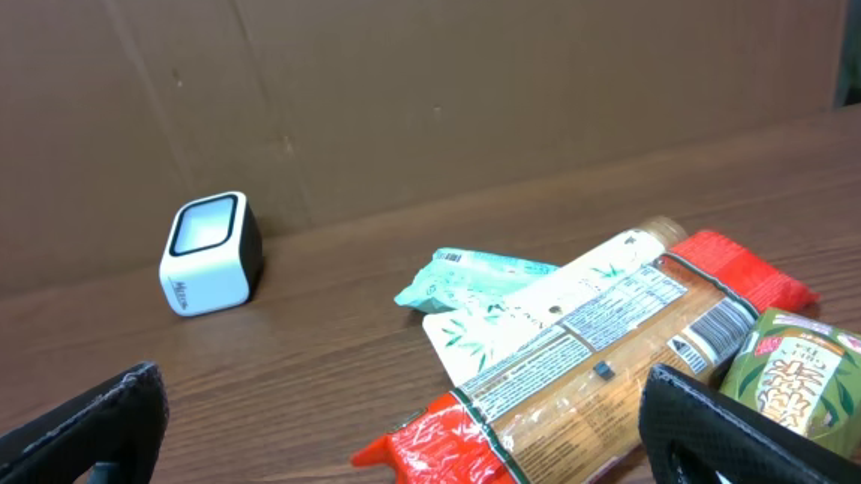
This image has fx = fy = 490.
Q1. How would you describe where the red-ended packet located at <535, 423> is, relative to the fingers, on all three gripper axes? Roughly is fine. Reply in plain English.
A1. 7 centimetres to the right, 13 centimetres down and 11 centimetres forward in the gripper frame.

